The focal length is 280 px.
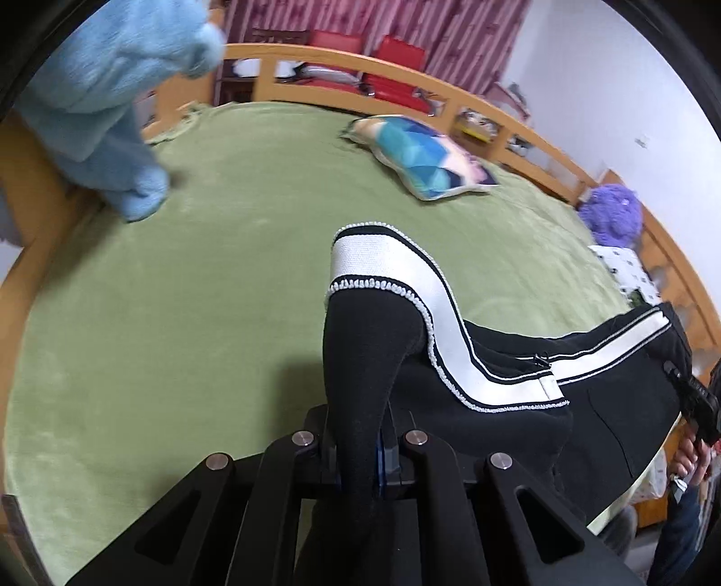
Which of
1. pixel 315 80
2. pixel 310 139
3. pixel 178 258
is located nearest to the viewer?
pixel 178 258

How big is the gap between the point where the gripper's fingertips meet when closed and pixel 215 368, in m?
0.171

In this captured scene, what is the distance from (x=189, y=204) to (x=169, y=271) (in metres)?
0.151

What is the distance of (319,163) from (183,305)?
1.413 feet

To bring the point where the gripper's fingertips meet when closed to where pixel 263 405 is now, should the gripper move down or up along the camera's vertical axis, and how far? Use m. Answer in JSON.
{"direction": "down", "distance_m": 0.047}

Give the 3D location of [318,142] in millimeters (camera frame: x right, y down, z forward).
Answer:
(-96, -440, 610)

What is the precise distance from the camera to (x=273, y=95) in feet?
2.238

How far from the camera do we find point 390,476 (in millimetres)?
66

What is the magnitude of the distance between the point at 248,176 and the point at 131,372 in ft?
1.304

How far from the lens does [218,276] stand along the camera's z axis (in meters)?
0.299

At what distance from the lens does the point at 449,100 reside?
0.738m

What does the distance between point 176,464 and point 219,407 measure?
0.068 m

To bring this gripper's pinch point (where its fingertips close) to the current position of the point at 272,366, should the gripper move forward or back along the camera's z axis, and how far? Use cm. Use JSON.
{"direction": "forward", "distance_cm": 12.5}

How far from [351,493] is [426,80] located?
1.068 metres

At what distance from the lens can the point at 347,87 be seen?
4.106 feet

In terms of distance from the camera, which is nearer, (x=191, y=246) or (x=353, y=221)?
(x=191, y=246)

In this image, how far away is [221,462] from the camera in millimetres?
63

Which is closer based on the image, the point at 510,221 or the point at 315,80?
the point at 510,221

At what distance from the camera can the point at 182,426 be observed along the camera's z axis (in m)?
0.194

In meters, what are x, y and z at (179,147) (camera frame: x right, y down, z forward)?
(-0.419, -0.395, 0.471)

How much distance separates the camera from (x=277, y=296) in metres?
0.306

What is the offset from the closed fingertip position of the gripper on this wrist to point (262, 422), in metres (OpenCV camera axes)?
(-0.082, 0.060, 0.090)

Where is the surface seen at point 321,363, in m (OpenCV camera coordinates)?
(-0.035, 0.049, 0.272)

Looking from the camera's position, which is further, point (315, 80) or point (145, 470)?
point (315, 80)

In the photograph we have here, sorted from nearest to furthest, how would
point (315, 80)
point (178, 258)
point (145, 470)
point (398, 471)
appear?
point (398, 471) → point (145, 470) → point (178, 258) → point (315, 80)

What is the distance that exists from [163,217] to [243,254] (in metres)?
0.165

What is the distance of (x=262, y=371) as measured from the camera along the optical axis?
0.249 metres
